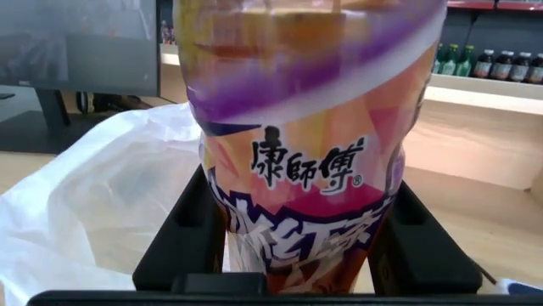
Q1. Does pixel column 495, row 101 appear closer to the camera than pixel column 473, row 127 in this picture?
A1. yes

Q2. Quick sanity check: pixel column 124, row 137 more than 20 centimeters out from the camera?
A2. yes

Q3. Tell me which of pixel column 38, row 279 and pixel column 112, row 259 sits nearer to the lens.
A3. Should be pixel column 38, row 279.

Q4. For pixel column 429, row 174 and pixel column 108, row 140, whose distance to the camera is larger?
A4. I'd go with pixel column 429, row 174.

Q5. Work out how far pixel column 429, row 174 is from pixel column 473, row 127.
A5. It comes to 11.0 centimeters.

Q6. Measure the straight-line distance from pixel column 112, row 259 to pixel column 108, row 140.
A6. Looks like 13.2 centimeters.

